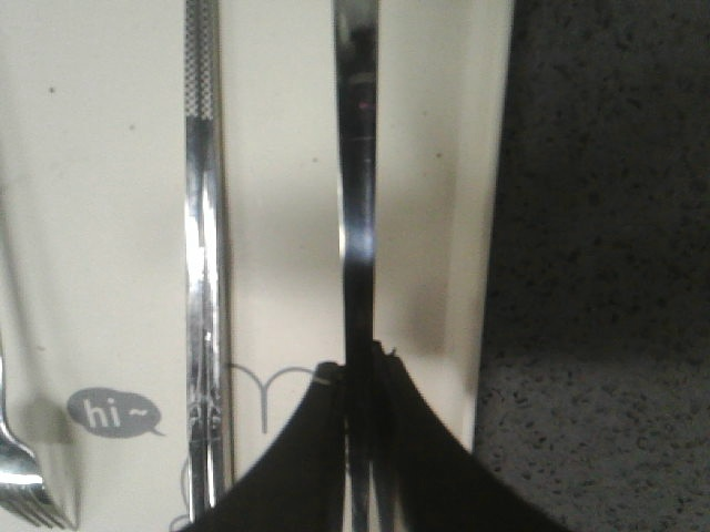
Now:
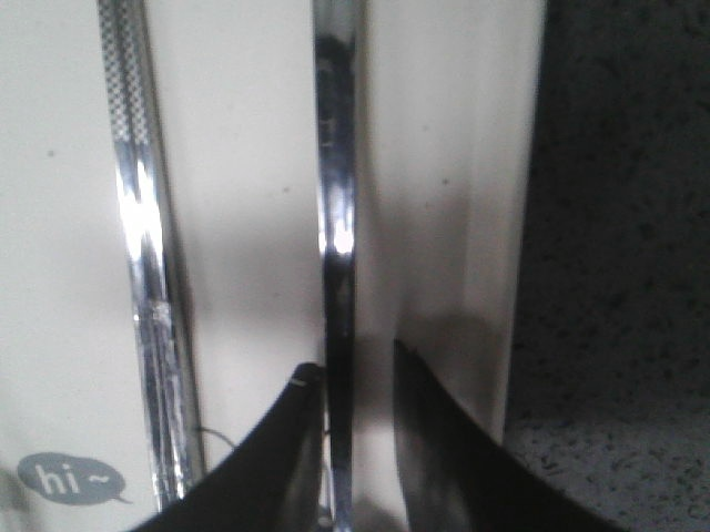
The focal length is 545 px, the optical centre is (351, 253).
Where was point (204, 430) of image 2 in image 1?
[234, 366]
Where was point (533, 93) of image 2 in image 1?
[506, 90]
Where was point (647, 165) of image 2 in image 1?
[592, 147]
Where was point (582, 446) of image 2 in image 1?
[547, 382]
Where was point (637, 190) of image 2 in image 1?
[585, 166]
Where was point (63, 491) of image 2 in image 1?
[106, 424]
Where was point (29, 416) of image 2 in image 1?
[85, 353]
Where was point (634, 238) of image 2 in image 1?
[584, 205]
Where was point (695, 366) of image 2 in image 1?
[635, 312]
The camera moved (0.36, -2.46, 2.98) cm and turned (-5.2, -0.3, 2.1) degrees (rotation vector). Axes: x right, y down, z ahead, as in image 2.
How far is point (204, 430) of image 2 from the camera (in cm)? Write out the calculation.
In image 1: (234, 366)
Lens distortion: small
With the camera's turn undone = (234, 366) rotated by (5.2, 0.3, -2.1) degrees = (242, 319)
Parallax in y = 319 − 430 = -111 px
Pixels from centre = 319 − 253 = 66 px
Depth = (focal length × move down − pixels from centre × move ahead) ÷ parallax = (545 × (-2.46) − 66 × 2.98) ÷ (-111) = (-1340.7 − 196.68) ÷ (-111) = -1537.38 ÷ (-111) = 13.9 cm
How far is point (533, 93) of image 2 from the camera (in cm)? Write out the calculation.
In image 1: (506, 90)
Lens distortion: small
With the camera's turn undone = (506, 90) rotated by (5.2, 0.3, -2.1) degrees = (507, 28)
Parallax in y = 28 − 93 = -65 px
Pixels from centre = 28 − 253 = -225 px
Depth = (focal length × move down − pixels from centre × move ahead) ÷ parallax = (545 × (-2.46) − (-225) × 2.98) ÷ (-65) = (-1340.7 − (-670.5)) ÷ (-65) = -670.2 ÷ (-65) = 10.3 cm
